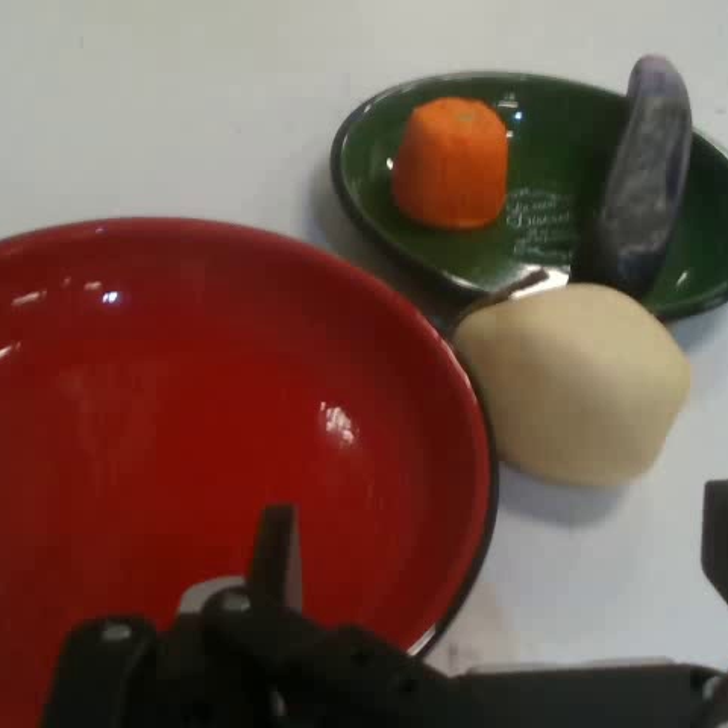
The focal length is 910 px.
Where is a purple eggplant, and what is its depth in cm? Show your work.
Location: (646, 167)
Endpoints: (609, 165), (685, 189)
Apparent size = √((685 − 609)² + (189 − 165)²) = 80 px
True size ≈ 3.8 cm
Distance from the camera = focal length × true size / apparent size = 910 × 3.8 / 80 = 43.2 cm
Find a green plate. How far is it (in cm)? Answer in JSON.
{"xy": [373, 152], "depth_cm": 50.7}
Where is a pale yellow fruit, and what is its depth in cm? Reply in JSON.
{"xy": [577, 384], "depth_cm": 31.8}
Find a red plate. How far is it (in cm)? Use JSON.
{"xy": [128, 440], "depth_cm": 35.5}
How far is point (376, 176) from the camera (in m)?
0.50
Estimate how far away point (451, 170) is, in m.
0.46
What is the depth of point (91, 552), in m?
0.32
